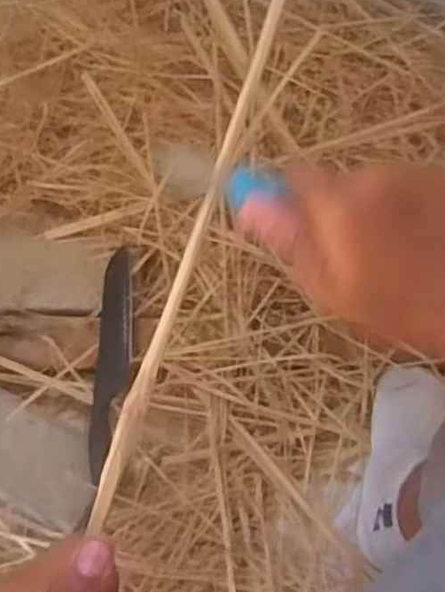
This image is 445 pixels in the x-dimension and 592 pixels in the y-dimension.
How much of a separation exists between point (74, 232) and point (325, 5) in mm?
539

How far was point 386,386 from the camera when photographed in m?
0.819

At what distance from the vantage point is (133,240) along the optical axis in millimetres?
890

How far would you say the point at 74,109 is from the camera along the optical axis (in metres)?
1.007

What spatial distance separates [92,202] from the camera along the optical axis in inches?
36.77

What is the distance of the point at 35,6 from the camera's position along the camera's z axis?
106.9 centimetres

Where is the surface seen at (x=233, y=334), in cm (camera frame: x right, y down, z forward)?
(1.4, 4.6, 82.8)

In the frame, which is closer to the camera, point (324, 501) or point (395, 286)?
point (395, 286)

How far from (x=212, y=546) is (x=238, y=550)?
0.029 metres

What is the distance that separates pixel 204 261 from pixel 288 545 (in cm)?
34.1

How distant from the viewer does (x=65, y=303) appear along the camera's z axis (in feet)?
2.874

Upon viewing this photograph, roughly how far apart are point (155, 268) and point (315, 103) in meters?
0.342

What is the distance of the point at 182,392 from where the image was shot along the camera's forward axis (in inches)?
32.22

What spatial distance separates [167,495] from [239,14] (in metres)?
0.721

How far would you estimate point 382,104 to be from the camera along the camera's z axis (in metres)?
0.983

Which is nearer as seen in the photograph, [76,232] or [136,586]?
[136,586]

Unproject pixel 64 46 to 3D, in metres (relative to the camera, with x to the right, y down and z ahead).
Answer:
(-0.239, -0.378, 1.046)

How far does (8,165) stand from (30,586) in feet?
2.393

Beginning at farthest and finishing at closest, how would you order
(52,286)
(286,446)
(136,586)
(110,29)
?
(110,29)
(52,286)
(286,446)
(136,586)

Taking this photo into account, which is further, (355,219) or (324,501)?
(324,501)

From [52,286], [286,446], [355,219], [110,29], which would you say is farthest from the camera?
[110,29]

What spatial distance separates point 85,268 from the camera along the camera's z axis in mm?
885

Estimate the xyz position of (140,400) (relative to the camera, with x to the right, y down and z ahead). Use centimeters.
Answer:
(-3.9, 5.0, 33.5)
